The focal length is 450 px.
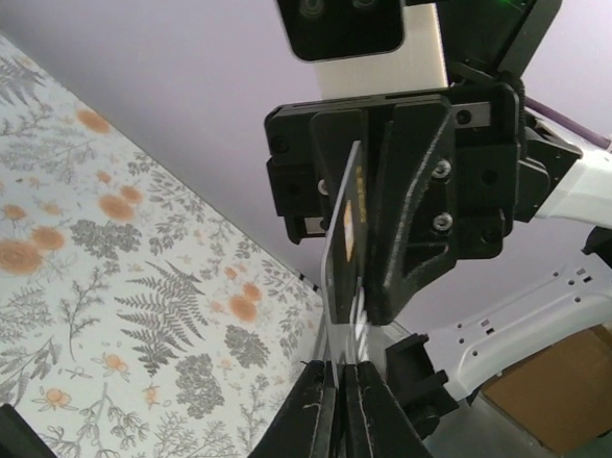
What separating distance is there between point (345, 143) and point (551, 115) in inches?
9.01

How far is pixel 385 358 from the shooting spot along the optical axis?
1.582 feet

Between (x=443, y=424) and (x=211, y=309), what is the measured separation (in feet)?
1.370

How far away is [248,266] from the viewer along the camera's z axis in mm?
650

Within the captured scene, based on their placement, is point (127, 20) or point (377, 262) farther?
point (127, 20)

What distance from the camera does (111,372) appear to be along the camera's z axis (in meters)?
0.401

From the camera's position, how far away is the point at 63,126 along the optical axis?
0.597 m

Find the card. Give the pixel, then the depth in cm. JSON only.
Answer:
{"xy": [347, 248], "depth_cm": 10.6}

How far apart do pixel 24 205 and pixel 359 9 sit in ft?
1.444

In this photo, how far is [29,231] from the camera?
0.449m

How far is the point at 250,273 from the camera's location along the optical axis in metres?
0.642

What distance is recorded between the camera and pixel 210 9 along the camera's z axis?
660 millimetres

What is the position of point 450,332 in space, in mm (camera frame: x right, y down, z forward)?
(151, 108, 462)

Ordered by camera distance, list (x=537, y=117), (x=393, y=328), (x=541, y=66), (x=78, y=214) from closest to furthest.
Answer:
(x=537, y=117), (x=78, y=214), (x=541, y=66), (x=393, y=328)

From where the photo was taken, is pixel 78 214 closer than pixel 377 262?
No

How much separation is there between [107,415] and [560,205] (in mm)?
381

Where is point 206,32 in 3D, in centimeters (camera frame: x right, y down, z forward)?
(-14.6, -29.2, 67.4)

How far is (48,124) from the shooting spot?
0.581 meters
